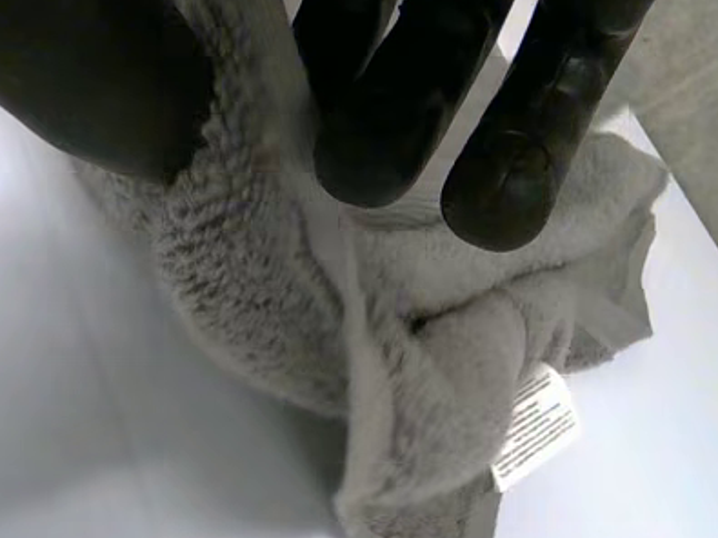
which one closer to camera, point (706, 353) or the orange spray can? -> Orange spray can not found
